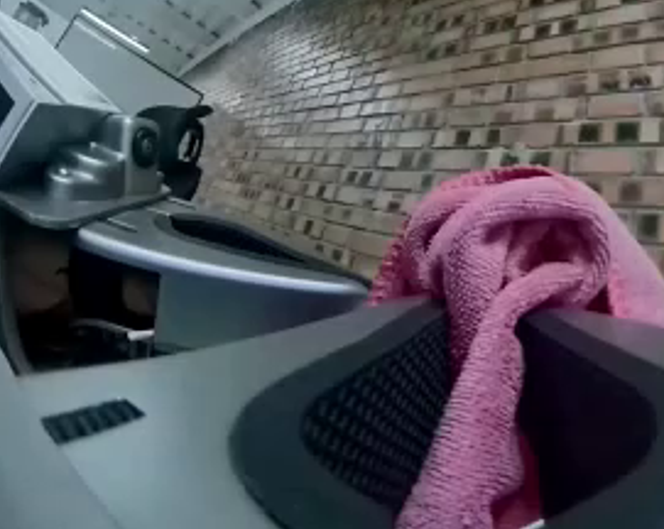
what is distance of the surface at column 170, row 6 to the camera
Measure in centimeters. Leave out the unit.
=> 391.1
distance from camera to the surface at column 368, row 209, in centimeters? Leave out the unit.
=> 103.6
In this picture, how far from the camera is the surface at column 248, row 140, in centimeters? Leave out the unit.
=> 191.2
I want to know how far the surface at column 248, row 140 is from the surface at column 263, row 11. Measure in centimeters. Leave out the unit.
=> 173.6
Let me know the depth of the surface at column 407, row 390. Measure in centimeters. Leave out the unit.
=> 10.2
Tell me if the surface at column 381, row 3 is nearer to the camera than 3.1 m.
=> Yes
